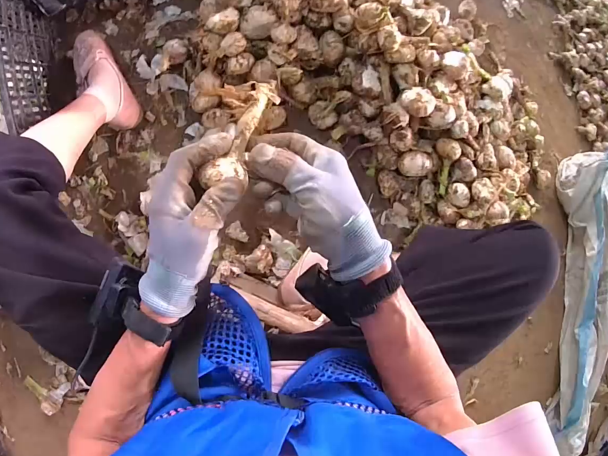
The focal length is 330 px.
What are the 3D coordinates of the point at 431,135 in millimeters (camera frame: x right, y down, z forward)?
(259, -182, 606)

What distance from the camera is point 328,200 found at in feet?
0.83

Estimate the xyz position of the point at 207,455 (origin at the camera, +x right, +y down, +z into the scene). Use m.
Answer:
(-0.051, 0.135, 0.155)

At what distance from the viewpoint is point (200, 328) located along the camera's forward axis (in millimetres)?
291

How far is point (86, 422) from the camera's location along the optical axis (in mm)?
230

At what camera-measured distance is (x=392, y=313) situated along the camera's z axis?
0.29m

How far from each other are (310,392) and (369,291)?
0.11 m

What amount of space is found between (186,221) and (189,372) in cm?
13.4

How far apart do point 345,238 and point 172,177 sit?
5.85 inches

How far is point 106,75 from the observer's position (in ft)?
1.59

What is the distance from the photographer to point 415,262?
435 millimetres

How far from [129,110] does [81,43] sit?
0.19 metres

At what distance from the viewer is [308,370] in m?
0.30

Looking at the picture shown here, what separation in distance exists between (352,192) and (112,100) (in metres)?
0.48

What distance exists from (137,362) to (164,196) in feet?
0.50

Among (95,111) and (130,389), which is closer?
(130,389)

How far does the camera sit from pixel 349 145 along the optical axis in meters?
0.67

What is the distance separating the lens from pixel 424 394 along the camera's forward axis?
289 millimetres

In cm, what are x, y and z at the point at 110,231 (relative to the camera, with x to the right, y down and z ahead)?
(-40.4, 0.4, 61.1)
